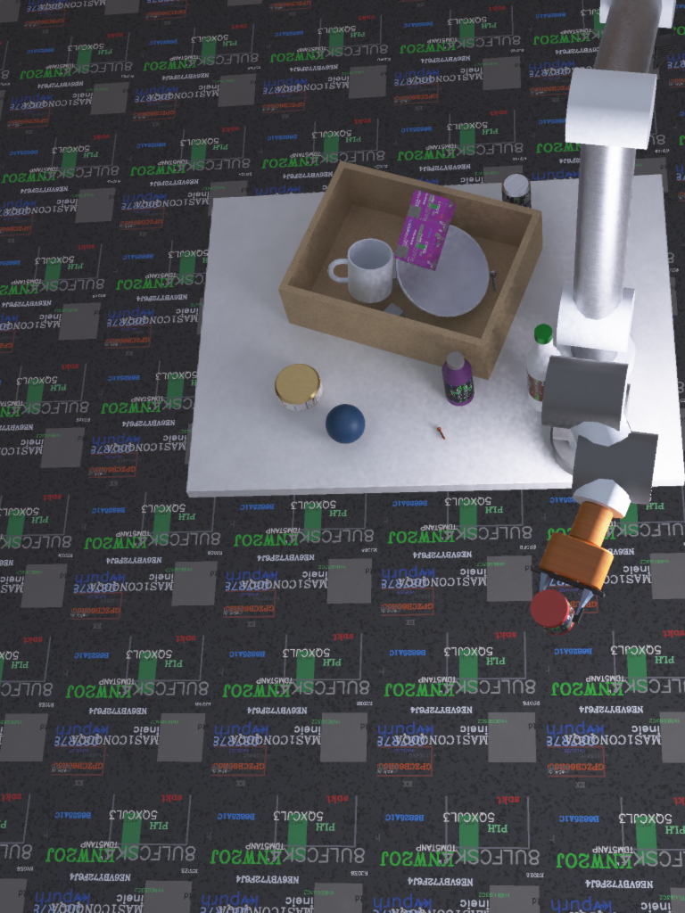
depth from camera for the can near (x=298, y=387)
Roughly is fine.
Around 2.6m.
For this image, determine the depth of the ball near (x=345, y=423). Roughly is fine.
Around 2.5m.
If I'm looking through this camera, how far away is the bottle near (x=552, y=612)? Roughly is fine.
Around 2.1m.
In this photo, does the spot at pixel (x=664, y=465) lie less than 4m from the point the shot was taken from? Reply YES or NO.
YES.
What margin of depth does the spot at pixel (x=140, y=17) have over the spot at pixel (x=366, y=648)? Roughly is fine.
Around 1.0m.
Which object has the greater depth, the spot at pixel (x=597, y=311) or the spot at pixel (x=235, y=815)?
The spot at pixel (x=235, y=815).
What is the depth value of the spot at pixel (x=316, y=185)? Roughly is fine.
Around 4.0m.
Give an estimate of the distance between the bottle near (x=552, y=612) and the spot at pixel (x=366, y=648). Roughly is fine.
Around 1.3m.
